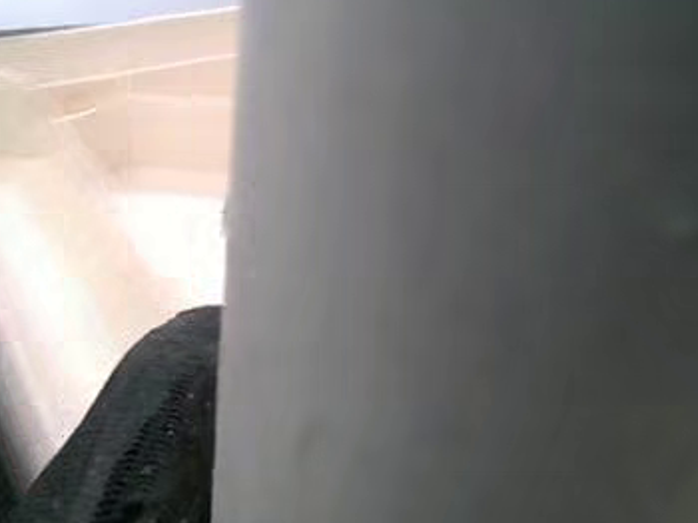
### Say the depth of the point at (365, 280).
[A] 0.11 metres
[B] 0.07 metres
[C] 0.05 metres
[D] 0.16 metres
C

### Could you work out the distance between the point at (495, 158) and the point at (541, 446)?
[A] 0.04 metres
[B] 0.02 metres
B

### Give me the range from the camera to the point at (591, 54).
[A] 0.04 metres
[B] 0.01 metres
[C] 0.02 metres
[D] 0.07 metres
A

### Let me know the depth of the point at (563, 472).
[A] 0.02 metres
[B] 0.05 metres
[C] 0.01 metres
B

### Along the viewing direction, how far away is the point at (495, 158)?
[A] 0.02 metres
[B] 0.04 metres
B

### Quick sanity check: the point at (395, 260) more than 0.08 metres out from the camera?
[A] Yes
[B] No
B

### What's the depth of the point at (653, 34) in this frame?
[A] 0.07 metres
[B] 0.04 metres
B

